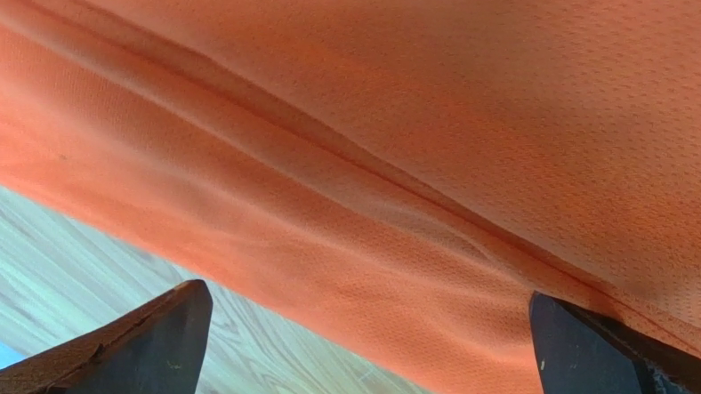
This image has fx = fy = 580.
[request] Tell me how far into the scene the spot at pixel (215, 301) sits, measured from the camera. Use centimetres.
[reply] 23.7 cm
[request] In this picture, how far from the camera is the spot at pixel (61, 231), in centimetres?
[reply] 23.6 cm
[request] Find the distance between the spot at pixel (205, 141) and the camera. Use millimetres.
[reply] 144 mm
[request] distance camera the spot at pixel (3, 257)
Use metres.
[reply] 0.295 m
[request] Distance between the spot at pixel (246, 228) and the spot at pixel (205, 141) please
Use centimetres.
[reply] 3.6 cm
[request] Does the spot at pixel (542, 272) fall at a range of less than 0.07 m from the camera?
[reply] nope
